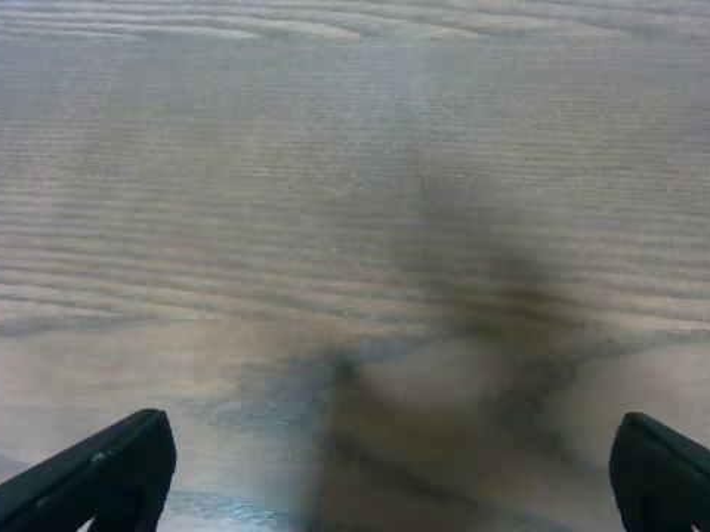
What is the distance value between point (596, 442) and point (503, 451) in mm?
35

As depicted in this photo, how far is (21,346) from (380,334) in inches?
6.15

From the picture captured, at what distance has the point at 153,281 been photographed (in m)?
0.224

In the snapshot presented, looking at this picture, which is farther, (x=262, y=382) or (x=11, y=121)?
(x=11, y=121)

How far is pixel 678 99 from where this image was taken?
9.57 inches

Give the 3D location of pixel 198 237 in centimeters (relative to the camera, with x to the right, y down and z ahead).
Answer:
(-7.3, -1.4, 23.3)

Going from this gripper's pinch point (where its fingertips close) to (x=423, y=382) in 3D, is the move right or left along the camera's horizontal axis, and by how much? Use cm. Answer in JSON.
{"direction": "right", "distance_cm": 2.2}

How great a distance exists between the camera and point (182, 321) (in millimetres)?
214

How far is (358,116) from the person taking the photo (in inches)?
10.16

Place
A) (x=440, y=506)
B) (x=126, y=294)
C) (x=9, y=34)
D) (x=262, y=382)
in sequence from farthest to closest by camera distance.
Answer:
(x=9, y=34), (x=126, y=294), (x=262, y=382), (x=440, y=506)

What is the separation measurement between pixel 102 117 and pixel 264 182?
0.108 m

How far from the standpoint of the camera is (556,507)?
0.545ft

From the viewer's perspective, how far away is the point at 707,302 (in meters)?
0.193

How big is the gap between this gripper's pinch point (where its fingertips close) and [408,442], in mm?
94

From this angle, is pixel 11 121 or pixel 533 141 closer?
pixel 533 141

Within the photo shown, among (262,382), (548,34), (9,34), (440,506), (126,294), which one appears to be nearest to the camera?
(440,506)

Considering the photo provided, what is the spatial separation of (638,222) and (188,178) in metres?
0.220

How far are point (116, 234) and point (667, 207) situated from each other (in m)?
0.263

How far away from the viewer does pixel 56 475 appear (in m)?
0.070

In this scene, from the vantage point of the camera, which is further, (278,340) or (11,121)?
(11,121)

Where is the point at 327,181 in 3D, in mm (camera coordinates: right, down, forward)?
(-13, -42, 241)

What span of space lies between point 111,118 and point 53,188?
5.0 cm

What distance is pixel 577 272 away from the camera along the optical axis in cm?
20.5

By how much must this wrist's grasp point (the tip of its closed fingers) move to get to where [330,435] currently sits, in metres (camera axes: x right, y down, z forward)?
(-0.015, 0.031, 0.091)

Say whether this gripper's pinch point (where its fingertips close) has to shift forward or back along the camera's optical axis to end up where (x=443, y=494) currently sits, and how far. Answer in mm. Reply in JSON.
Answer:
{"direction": "forward", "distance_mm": 77}

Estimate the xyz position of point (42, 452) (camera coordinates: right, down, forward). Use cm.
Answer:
(-12.2, 7.3, 19.5)

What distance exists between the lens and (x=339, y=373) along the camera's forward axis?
197 mm
